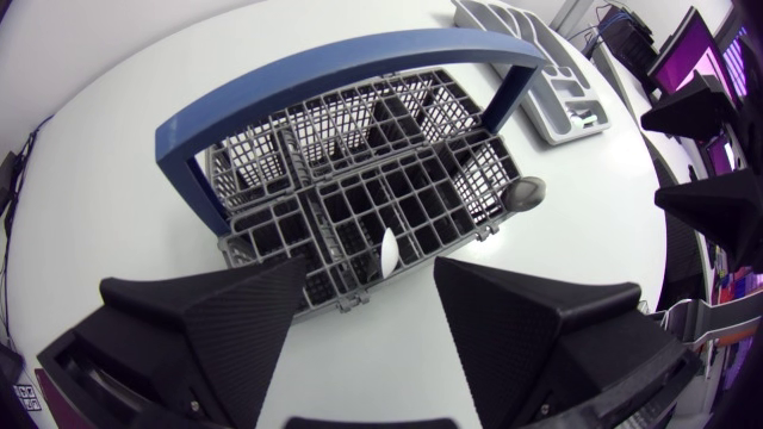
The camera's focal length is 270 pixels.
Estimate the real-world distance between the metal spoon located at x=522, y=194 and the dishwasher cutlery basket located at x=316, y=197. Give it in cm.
14.1
